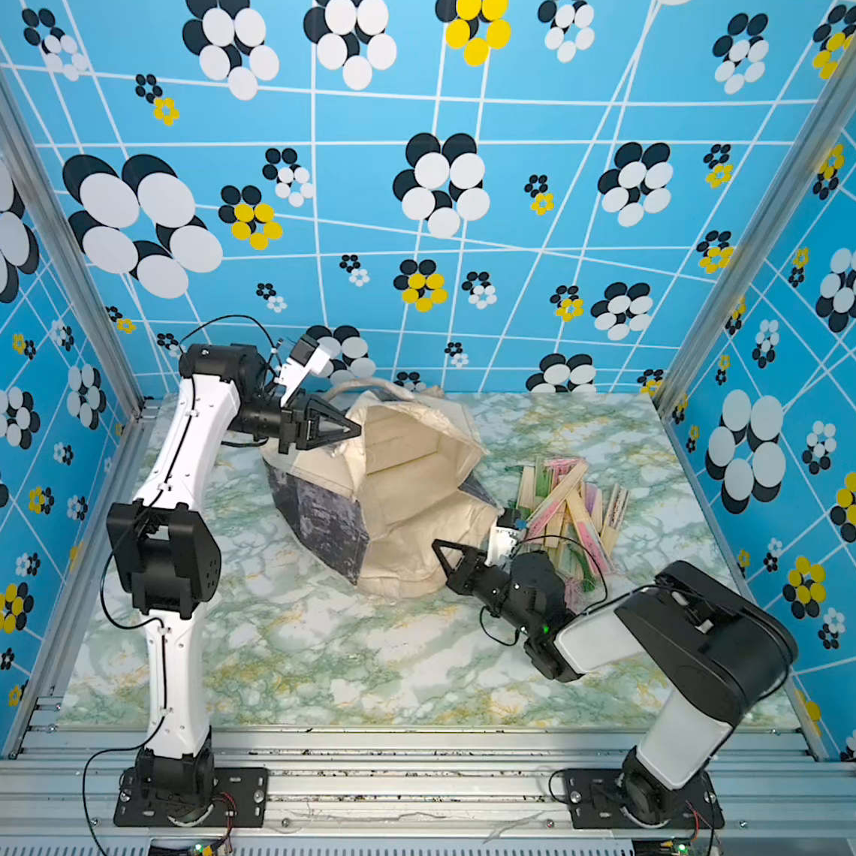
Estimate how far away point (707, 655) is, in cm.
48.1
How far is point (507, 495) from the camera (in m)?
1.075
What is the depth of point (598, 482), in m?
1.090
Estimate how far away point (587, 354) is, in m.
1.171
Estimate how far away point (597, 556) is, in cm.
95.0
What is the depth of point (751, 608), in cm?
50.7
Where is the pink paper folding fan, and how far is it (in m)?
(566, 474), 1.051 m
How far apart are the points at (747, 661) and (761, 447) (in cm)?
65.5
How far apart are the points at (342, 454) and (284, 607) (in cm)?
33.3
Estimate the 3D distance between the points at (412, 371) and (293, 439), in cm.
56.6
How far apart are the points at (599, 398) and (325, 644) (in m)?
0.811
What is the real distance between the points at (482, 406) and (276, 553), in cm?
56.0
